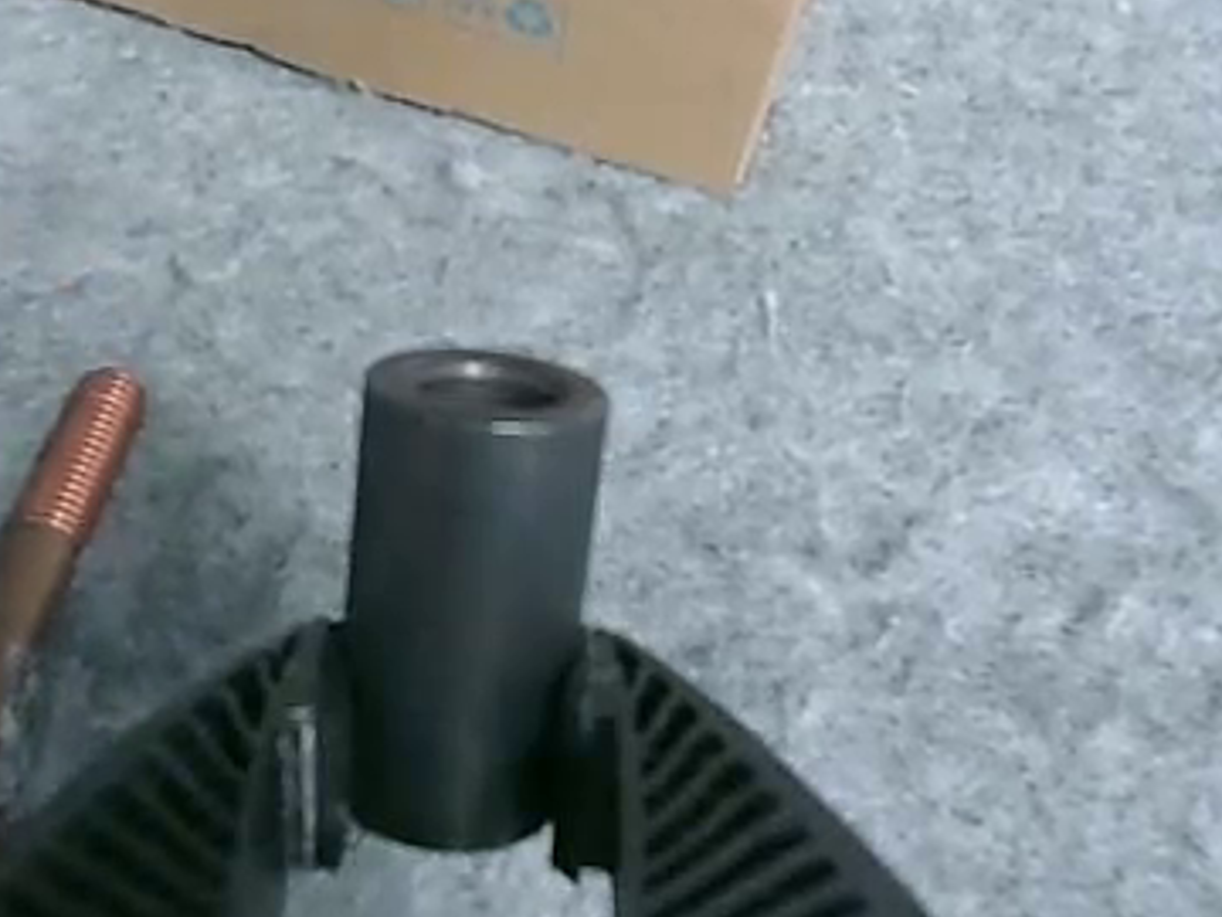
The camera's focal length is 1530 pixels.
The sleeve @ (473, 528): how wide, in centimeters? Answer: 2 centimeters
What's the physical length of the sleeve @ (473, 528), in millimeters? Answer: 38 millimeters
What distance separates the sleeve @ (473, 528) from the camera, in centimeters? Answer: 11 centimeters
